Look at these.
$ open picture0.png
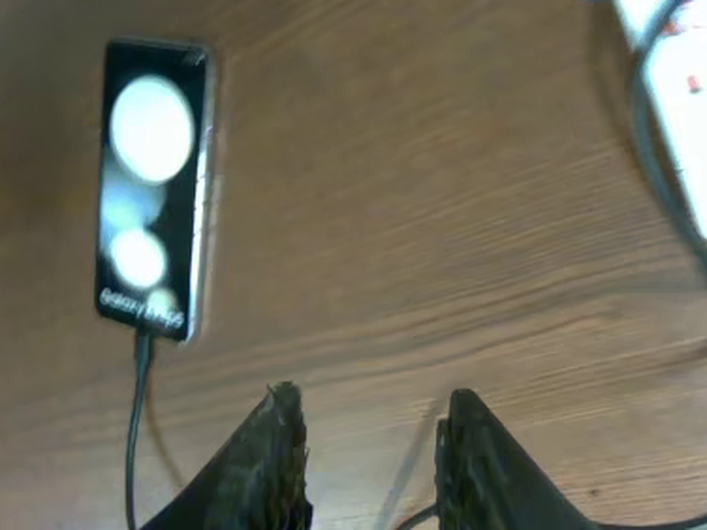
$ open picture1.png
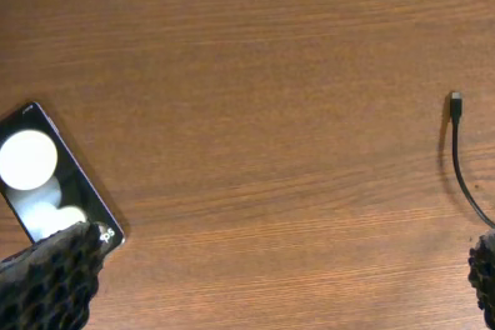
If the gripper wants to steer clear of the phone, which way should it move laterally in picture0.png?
Right
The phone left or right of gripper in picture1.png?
Left
